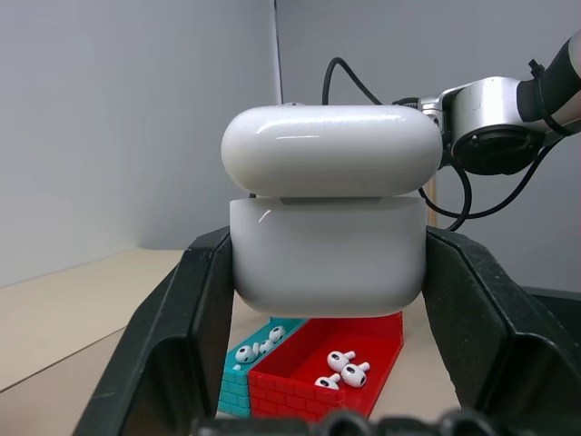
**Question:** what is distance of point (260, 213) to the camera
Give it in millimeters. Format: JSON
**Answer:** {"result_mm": 87}

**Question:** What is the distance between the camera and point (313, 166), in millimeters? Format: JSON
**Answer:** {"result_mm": 77}

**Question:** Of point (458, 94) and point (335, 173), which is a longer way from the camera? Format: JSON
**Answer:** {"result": "point (458, 94)"}

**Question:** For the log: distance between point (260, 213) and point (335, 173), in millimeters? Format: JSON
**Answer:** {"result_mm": 21}

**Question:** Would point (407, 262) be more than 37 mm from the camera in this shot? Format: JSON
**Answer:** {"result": true}

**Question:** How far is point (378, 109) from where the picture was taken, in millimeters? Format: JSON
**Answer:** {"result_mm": 78}

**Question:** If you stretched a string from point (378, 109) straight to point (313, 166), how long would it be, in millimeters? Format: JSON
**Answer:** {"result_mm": 19}

